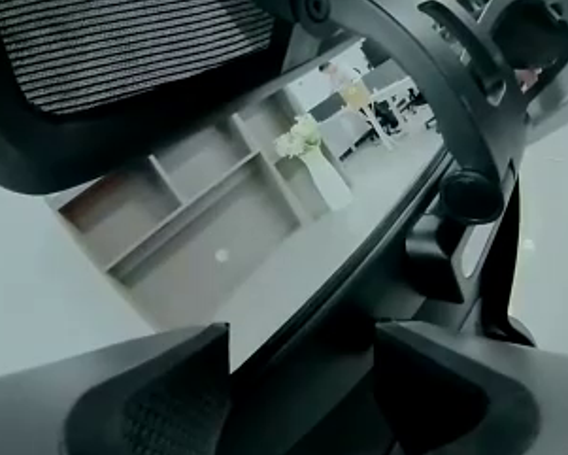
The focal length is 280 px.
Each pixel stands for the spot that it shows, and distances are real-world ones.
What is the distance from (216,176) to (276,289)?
43.0 centimetres

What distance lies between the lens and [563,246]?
934 millimetres

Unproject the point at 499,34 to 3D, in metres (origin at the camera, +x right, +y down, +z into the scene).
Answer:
(0.164, -0.144, 0.152)

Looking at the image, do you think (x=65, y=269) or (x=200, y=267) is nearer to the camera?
(x=65, y=269)

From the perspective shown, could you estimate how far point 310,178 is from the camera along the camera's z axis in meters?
1.01

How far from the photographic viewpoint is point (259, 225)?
1.05 meters

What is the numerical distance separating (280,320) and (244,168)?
0.55 m

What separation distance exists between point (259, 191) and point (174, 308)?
0.50m

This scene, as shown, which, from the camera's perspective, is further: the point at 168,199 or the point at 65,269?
the point at 168,199

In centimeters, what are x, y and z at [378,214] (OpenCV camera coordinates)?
(27.9, -3.6, 81.6)

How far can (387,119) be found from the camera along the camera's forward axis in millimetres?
3665

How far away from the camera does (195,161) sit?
0.92m

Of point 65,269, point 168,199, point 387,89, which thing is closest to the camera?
point 65,269

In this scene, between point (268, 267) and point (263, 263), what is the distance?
56mm

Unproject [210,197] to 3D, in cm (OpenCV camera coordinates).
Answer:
(-25.2, -10.0, 95.9)

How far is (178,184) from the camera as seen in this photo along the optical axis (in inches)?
35.01

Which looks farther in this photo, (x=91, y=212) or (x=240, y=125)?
(x=240, y=125)

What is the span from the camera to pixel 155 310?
885 millimetres

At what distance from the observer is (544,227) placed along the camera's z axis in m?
1.08

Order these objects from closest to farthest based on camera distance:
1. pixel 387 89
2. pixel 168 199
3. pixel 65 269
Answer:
pixel 65 269 → pixel 168 199 → pixel 387 89

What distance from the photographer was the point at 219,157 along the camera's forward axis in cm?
95.5

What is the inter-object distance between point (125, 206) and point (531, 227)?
1751mm

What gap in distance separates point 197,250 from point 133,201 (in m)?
0.26
